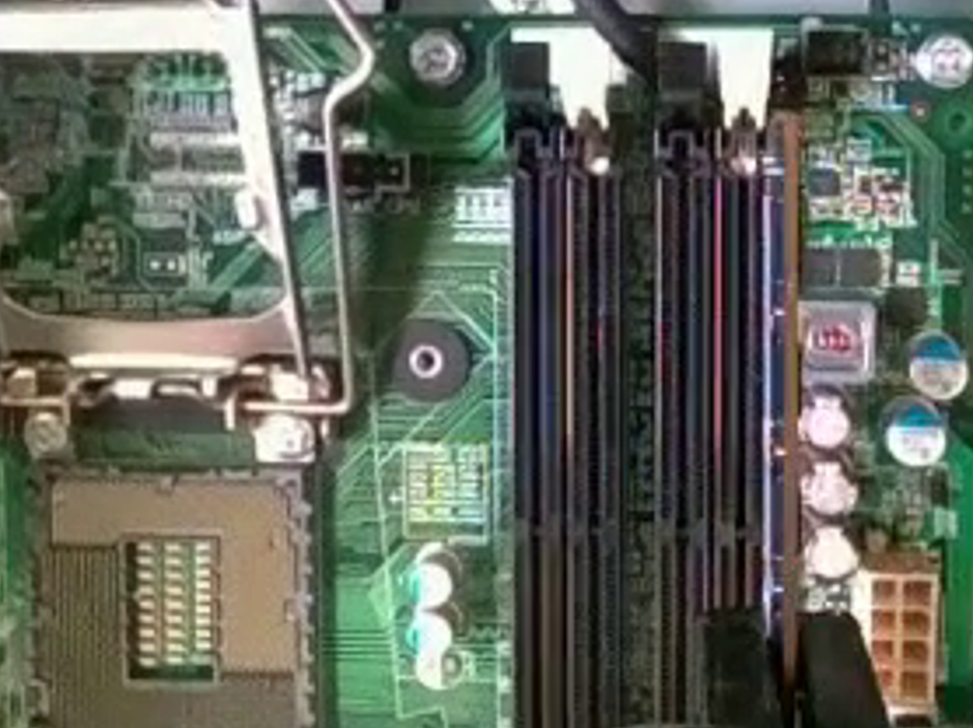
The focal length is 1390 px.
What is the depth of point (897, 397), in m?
0.20
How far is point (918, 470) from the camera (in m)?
0.20
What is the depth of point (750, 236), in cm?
18.8
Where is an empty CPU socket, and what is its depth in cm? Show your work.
Location: (141, 600)
Endpoints: (40, 610), (306, 610)
Size in the image = 306 - 40 = 266 px
Actual size ≈ 3.9 cm
Depth = focal length * actual size / size in the image = 1390 * 3.9 / 266 = 20.4 cm
